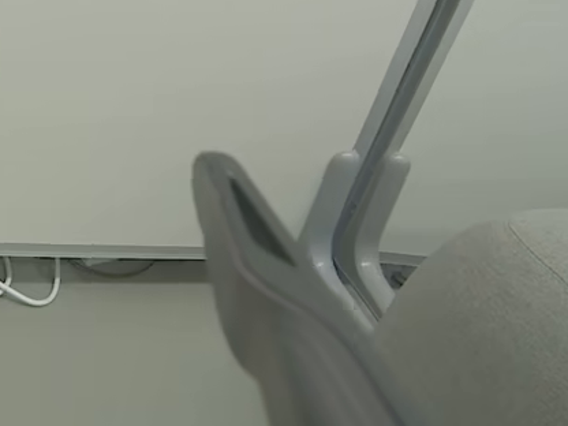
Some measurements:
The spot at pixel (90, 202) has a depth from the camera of thirty-one inches.
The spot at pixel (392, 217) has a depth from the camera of forty-one inches.
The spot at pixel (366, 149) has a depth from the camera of thirty-six inches.
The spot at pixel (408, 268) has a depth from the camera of forty-four inches.
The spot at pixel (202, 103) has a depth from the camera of thirty inches.
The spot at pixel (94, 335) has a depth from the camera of thirty-two inches.
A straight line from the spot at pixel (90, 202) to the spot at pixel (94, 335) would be seven inches long.
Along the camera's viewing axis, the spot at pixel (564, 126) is forty-one inches out.
